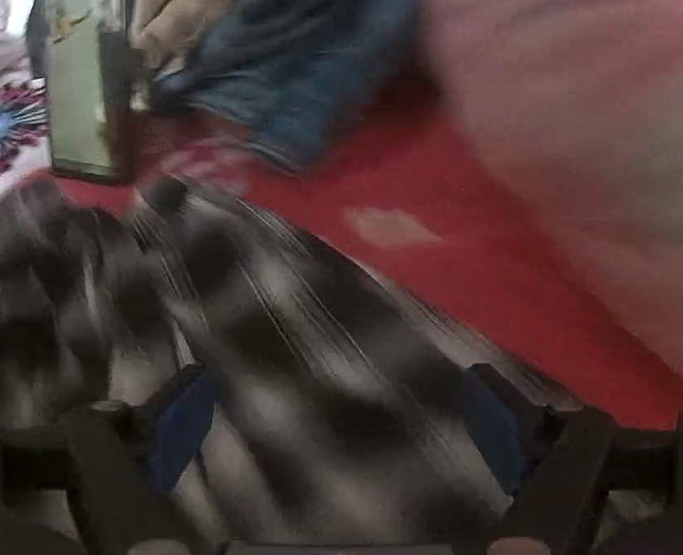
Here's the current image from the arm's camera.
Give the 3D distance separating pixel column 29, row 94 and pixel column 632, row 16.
About 0.459 m.

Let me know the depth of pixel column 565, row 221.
Close to 0.233 m.

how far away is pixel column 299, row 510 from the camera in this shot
0.229 m.

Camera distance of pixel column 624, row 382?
Somewhere near 0.250 m.

